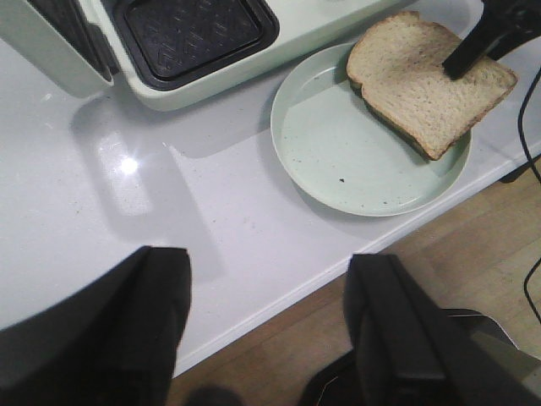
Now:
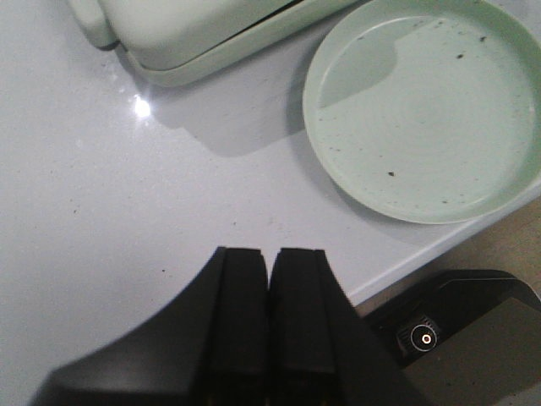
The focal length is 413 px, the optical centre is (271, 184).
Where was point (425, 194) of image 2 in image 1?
[369, 196]
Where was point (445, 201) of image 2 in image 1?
[385, 202]
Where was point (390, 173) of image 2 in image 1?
[341, 180]
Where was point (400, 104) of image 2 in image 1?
[348, 127]
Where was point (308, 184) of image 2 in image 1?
[275, 190]
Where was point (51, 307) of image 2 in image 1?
[53, 292]
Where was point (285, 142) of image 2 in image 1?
[256, 157]
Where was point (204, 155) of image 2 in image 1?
[190, 167]
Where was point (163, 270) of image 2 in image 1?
hidden
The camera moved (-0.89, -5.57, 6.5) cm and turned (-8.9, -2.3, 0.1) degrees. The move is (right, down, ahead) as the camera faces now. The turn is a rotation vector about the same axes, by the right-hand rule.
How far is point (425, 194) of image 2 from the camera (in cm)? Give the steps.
Match in image 1: (369, 196)
Lens distortion: small
Corrected for the turn = (369, 196) rotated by (8.9, 2.3, -0.1) degrees = (388, 131)
Shift in y = 131 - 194 = -63 px
Pixels from centre = 131 - 184 = -53 px
Depth = (focal length · move down - pixels from centre · move ahead) / shift = (413 · (-5.57) - (-53) · 6.5) / (-63) = (-2300.41 - (-344.5)) / (-63) = -1955.91 / (-63) = 31.0 cm
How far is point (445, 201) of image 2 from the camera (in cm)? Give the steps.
Match in image 1: (385, 202)
Lens distortion: small
Corrected for the turn = (385, 202) rotated by (8.9, 2.3, -0.1) degrees = (404, 137)
Shift in y = 137 - 201 = -64 px
Pixels from centre = 137 - 184 = -47 px
Depth = (focal length · move down - pixels from centre · move ahead) / shift = (413 · (-5.57) - (-47) · 6.5) / (-64) = (-2300.41 - (-305.5)) / (-64) = -1994.91 / (-64) = 31.2 cm
